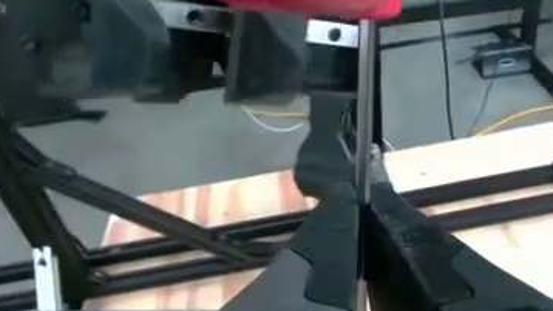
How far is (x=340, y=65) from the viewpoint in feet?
0.712

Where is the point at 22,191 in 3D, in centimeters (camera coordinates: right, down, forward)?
(-28.0, 3.8, 57.5)

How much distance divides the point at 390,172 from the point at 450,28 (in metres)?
2.320

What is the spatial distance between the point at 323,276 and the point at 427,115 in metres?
2.289

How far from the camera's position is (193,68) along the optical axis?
0.188 metres

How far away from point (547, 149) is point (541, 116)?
4.915 feet

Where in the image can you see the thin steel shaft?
(360, 141)

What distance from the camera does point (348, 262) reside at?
70mm

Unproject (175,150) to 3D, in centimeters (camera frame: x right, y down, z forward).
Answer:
(-46.5, -2.5, 236.4)

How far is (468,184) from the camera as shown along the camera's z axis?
72.1cm

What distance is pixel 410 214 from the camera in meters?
0.087

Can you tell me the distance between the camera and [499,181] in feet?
2.350

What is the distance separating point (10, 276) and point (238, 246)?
328 millimetres

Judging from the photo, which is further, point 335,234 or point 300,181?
point 300,181

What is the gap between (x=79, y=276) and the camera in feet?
2.238

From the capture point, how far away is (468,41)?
266.8 centimetres

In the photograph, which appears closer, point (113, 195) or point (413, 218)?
point (413, 218)

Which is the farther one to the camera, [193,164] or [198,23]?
[193,164]
